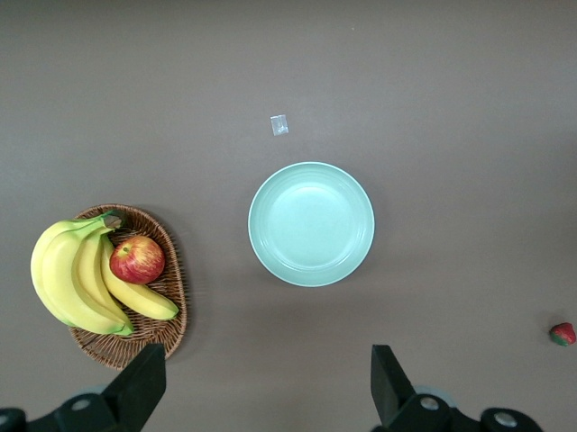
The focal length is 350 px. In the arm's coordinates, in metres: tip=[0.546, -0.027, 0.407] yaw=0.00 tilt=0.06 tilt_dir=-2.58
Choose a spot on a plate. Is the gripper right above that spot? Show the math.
Plate: at (311, 218)
Where the gripper would land: (298, 227)
Offset right in the image ≈ 0.021 m
Offset up in the image ≈ 0.015 m
Image right, in the arm's axes = (cos(yaw), sin(yaw)) = (cos(0.00), sin(0.00)) = (1.000, 0.000)
Image up, in the arm's axes = (-sin(yaw), cos(yaw)) = (0.000, 1.000)
Move = offset right × image right + offset up × image up = 0.021 × (1.000, 0.000) + 0.015 × (0.000, 1.000) = (0.021, 0.015) m
Target = tip + move = (0.546, -0.027) + (0.021, 0.015) = (0.567, -0.012) m
Distance to move = √(0.021² + 0.015²) = 0.026 m
Lined up (within 0.02 m)? 0.026 ≥ 0.02, so no
